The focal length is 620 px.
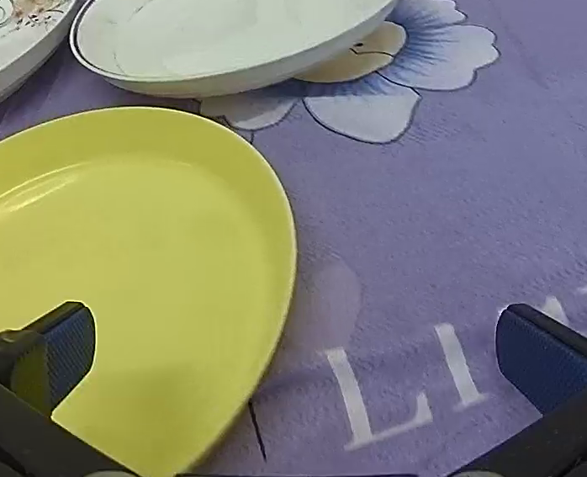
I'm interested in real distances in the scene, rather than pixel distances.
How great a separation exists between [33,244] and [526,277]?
0.18m

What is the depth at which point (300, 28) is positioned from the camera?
293 mm

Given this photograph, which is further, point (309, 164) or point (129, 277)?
point (309, 164)

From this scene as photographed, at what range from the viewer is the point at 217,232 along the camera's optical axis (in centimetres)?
21.3

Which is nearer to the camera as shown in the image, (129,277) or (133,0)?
(129,277)

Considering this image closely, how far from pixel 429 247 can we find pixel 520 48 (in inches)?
4.73

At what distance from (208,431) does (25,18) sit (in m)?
0.34

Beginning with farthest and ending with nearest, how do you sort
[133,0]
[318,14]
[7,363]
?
[133,0] > [318,14] > [7,363]

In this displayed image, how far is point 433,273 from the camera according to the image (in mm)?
187

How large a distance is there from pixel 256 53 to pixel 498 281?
0.17 metres

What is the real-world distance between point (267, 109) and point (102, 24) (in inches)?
4.72

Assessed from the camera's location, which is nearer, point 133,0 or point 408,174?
point 408,174

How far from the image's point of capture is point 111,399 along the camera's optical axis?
0.585 feet

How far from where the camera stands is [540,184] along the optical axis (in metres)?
0.20

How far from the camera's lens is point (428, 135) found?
0.754 feet

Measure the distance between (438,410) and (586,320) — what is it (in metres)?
0.05

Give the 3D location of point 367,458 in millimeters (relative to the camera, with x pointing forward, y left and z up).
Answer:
(153, -19, -57)

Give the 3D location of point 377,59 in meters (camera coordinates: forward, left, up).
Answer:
(0.272, -0.038, 0.080)

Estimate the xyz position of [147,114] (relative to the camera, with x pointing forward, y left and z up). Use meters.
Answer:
(0.244, 0.059, 0.049)

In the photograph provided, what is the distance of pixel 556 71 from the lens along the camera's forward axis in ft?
0.79

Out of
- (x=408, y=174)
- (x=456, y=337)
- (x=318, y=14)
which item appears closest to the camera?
(x=456, y=337)

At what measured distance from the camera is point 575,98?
0.23m

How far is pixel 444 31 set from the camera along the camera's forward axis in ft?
0.91
